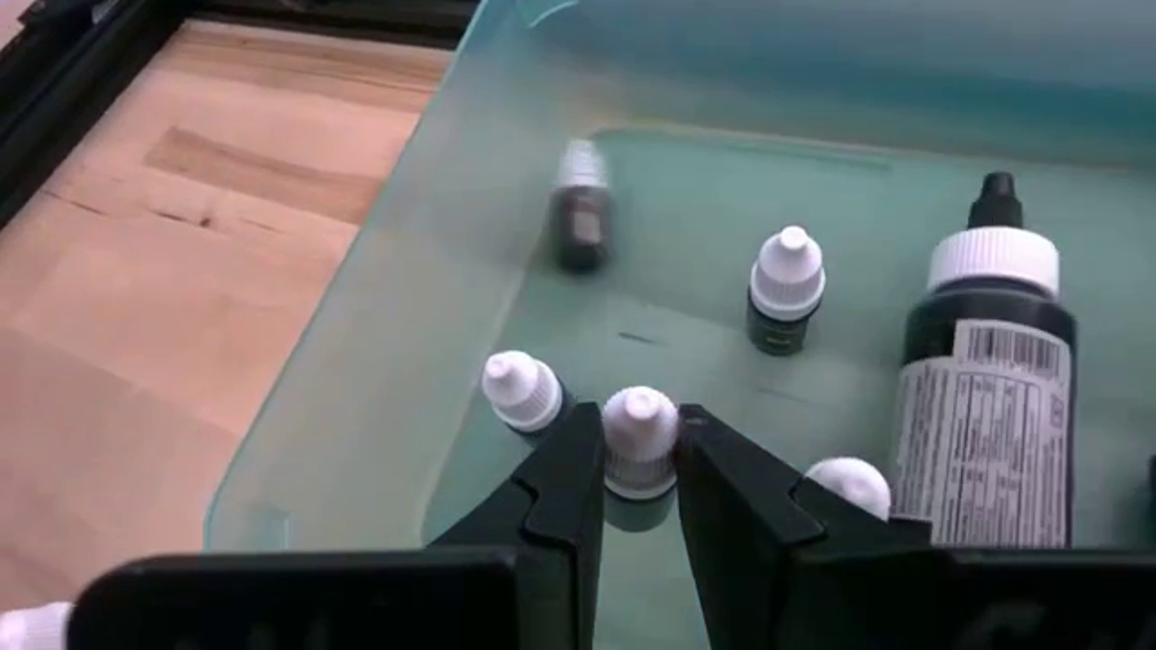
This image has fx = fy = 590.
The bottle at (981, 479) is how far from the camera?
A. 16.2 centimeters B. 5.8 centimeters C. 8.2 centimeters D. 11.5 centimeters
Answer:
D
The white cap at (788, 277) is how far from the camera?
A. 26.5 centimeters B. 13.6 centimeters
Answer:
B
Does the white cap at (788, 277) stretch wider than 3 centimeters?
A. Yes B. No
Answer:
B
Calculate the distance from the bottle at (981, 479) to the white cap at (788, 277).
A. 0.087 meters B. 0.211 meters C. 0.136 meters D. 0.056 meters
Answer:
D
